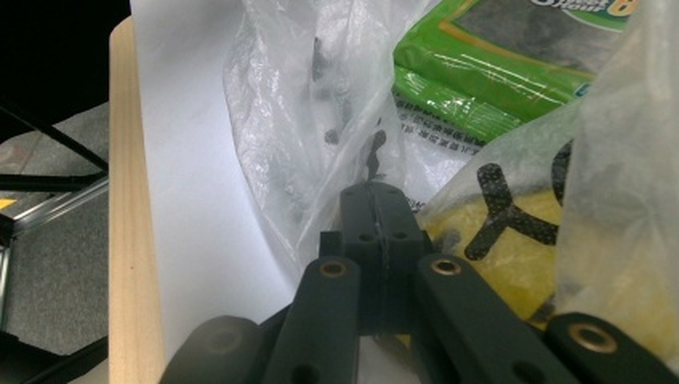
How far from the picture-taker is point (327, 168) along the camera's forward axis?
12.1 centimetres

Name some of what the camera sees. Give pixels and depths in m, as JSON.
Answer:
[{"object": "green packet", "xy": [513, 64], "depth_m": 0.113}]

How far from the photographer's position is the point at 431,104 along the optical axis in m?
0.12

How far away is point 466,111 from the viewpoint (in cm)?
11.5

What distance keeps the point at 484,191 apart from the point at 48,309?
3.957ft

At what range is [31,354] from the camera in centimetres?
33.9

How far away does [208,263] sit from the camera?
0.419 ft

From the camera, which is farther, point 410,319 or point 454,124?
point 454,124

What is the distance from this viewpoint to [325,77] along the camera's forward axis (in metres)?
0.15

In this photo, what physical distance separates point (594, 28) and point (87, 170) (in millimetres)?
1364

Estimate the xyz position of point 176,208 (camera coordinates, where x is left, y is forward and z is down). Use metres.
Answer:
(0.067, 0.144, 0.007)

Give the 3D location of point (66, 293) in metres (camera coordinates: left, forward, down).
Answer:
(0.738, 0.935, 0.277)

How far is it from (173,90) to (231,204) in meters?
0.09

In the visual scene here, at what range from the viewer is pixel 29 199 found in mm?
1142

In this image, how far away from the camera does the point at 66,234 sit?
104.6cm

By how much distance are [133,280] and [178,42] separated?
14.4cm

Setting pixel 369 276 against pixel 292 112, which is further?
pixel 292 112

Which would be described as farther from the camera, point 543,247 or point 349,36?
point 349,36
